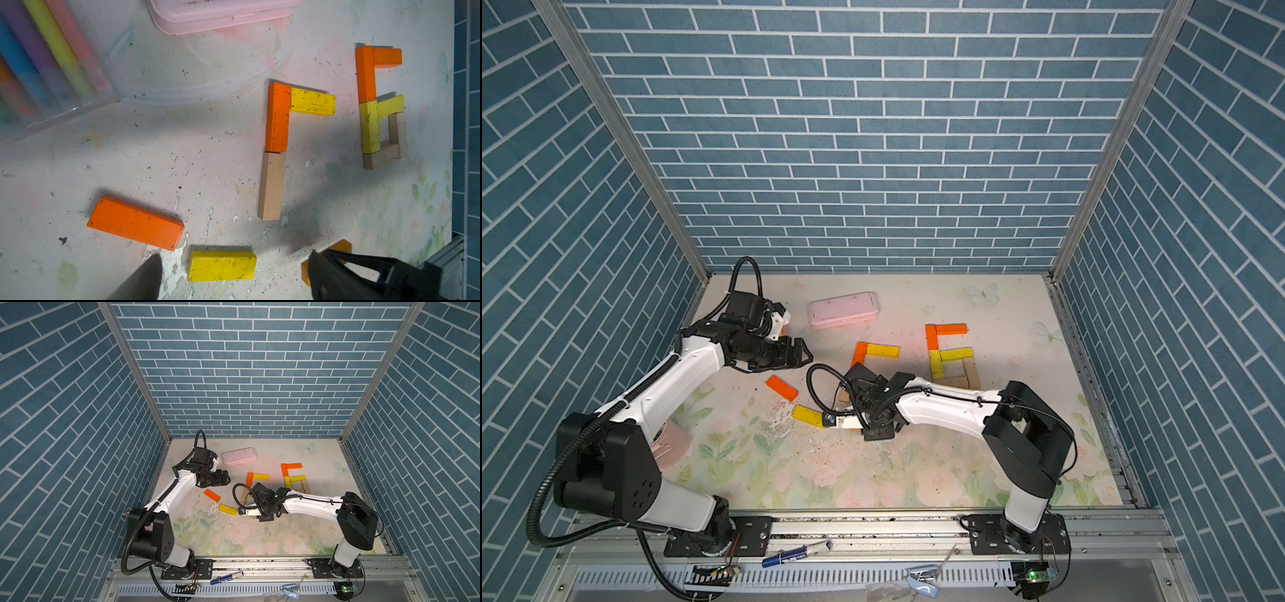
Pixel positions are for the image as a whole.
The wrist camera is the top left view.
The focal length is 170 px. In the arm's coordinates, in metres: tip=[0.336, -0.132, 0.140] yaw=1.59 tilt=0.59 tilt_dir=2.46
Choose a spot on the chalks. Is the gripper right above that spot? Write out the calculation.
Chalks: pixel (39, 65)
Spot straight below the gripper: (195, 200)
Gap right in the picture: about -0.133 m
Gap up in the picture: about 0.127 m
Picture right, in the arm's axes = (cos(yaw), sin(yaw)) = (cos(1.59), sin(1.59)) = (-0.019, 1.000)
Picture up, in the arm's axes = (-sin(yaw), cos(yaw)) = (-1.000, -0.019)
Move = gap right * picture right + gap up * picture up = -0.133 * (-0.019, 1.000) + 0.127 * (-1.000, -0.019) = (-0.124, -0.135) m
Target = tip + move = (0.336, -0.132) + (-0.124, -0.135) = (0.212, -0.267) m
Distance to move = sqrt((-0.124)^2 + (-0.135)^2) = 0.183 m
Lined up (within 0.02 m)? 0.183 >= 0.02, so no
